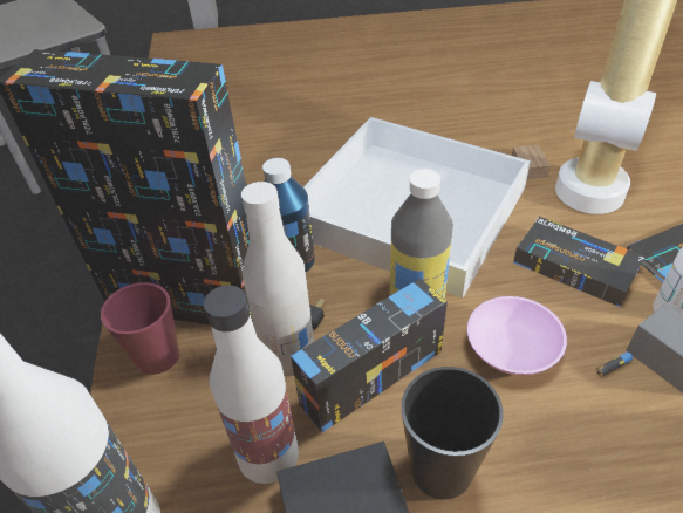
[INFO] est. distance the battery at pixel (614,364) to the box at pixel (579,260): 14.4 cm
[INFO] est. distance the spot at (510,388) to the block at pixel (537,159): 39.5 cm
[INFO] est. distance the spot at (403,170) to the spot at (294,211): 27.1 cm
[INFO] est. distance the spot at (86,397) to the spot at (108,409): 23.2 cm
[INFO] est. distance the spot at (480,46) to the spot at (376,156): 42.1 cm
